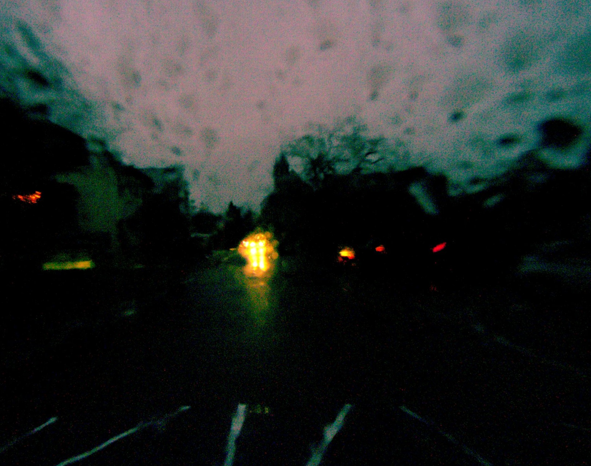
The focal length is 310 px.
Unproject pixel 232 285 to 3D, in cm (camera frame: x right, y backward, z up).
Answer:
(-245, -1160, -202)

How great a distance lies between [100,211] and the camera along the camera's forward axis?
1712 centimetres

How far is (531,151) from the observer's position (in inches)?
1385

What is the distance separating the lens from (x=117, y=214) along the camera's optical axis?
18425mm

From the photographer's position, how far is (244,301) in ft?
28.1

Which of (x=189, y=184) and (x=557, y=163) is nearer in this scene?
(x=189, y=184)

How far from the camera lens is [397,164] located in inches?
750

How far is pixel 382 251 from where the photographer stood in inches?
588

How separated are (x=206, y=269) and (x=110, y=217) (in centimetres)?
655

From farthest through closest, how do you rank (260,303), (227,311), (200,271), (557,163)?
(557,163), (200,271), (260,303), (227,311)

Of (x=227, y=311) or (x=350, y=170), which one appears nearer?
(x=227, y=311)

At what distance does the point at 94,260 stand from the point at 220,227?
149ft

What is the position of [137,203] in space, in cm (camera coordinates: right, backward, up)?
(-1246, -2291, 232)

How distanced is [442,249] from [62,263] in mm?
19106

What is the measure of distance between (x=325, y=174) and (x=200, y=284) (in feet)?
67.5

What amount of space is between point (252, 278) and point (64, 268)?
29.8 feet

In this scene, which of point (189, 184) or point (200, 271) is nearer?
point (200, 271)

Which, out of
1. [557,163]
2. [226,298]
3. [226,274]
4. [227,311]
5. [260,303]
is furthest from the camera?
[557,163]

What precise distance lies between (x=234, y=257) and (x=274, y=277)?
1658cm

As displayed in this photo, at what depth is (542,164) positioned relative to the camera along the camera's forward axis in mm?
32995

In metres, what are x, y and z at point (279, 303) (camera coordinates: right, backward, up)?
(-0.48, -8.29, -1.87)

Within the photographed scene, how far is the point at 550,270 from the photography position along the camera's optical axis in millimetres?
8469

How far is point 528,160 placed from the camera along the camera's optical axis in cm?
3465
